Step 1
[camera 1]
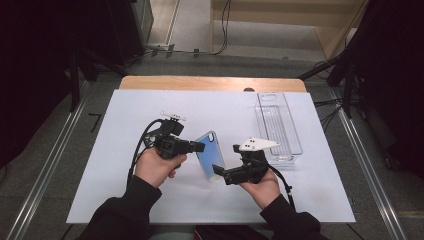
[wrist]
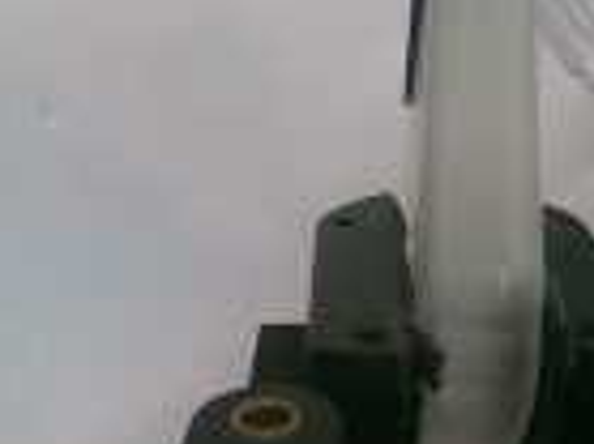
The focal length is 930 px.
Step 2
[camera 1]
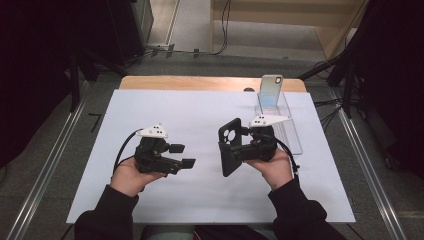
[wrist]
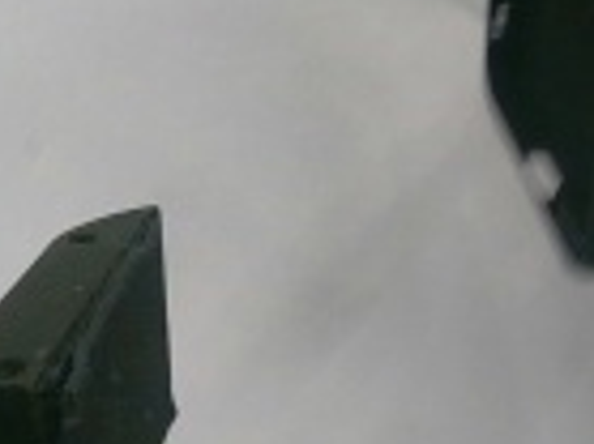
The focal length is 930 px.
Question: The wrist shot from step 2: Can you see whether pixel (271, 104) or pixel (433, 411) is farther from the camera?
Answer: pixel (271, 104)

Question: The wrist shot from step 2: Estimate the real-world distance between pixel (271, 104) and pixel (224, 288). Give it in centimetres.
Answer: 7.3

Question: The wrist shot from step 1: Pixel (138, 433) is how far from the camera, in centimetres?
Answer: 21.0

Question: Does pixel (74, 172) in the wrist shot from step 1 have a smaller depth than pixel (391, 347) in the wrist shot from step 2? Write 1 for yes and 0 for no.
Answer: 1

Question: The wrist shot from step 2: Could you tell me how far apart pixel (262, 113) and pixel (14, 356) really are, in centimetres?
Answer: 23.0

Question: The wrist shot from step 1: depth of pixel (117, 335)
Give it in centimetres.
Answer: 21.7

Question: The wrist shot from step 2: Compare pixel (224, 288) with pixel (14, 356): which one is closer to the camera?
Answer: pixel (14, 356)

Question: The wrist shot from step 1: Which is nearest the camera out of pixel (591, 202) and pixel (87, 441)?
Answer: pixel (87, 441)

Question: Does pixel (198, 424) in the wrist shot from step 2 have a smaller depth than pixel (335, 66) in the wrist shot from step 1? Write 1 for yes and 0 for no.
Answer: 1

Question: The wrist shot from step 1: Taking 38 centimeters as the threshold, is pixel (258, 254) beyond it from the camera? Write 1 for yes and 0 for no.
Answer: 0

